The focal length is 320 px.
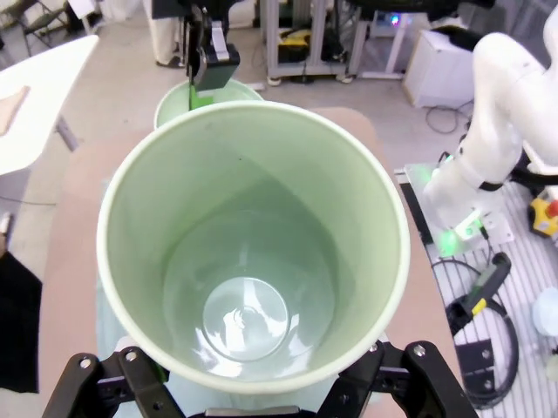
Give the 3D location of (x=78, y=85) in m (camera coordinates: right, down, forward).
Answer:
(-1.592, -1.065, 2.099)

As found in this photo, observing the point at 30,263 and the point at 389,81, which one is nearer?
the point at 30,263

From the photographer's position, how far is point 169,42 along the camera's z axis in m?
1.996

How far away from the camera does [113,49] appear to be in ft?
7.781

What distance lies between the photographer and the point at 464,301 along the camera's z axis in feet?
1.646

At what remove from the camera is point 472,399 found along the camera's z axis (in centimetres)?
42.9

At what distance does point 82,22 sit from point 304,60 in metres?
2.573

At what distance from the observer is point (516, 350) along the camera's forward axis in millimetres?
471

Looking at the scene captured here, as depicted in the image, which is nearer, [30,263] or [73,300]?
[73,300]

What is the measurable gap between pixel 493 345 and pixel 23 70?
1532 mm

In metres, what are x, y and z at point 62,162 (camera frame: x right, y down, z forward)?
(-1.319, -0.334, 1.666)

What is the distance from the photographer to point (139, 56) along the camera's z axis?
7.477 ft

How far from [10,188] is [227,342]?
7.228ft

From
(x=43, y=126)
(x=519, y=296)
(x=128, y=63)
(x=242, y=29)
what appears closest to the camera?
(x=519, y=296)

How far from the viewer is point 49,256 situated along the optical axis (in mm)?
425

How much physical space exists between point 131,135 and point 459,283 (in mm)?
721

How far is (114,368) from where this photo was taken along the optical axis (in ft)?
0.288

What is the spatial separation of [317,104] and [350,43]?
0.469 metres

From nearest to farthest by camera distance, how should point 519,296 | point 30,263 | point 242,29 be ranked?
point 519,296 → point 30,263 → point 242,29

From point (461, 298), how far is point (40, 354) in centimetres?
73.2

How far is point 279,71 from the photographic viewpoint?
1.915 meters

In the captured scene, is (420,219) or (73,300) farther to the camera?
(420,219)

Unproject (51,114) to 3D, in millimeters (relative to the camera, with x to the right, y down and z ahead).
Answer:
(-549, -252, 626)
